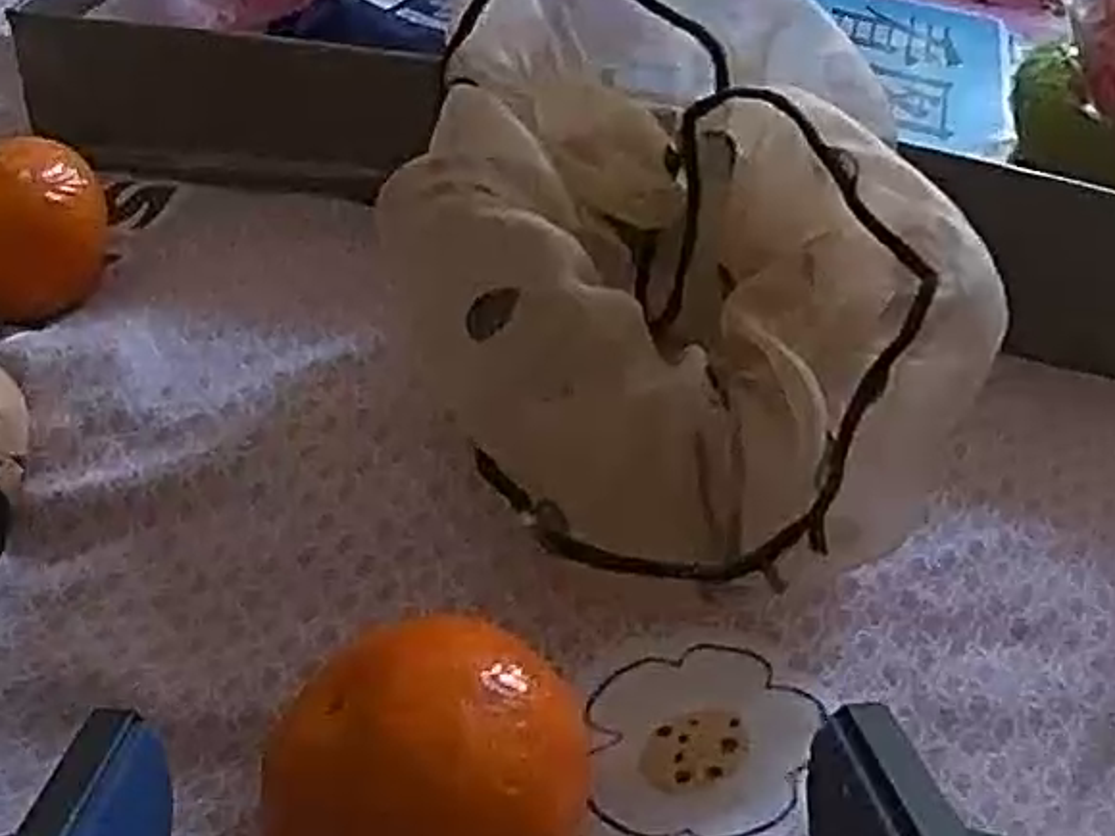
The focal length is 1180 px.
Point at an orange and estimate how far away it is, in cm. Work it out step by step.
Pixel: (425, 779)
Opposite edges: (262, 784), (593, 784)
Apparent span = 593 - 262 = 331 px
Real span: about 3.6 cm
Distance = focal length * real span / apparent span = 1180 * 3.6 / 331 = 12.8 cm
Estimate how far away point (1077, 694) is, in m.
0.149
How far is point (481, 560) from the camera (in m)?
0.167
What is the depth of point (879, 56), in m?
0.297
